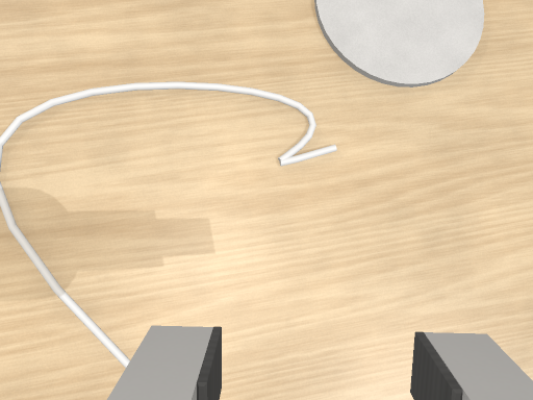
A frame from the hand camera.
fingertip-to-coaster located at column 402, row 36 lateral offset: 6 centimeters right.
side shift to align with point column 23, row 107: 13 centimeters left.
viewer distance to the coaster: 24 centimeters.
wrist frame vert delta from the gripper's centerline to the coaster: 9 centimeters up.
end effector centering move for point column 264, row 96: 1 centimeter left, 6 centimeters up.
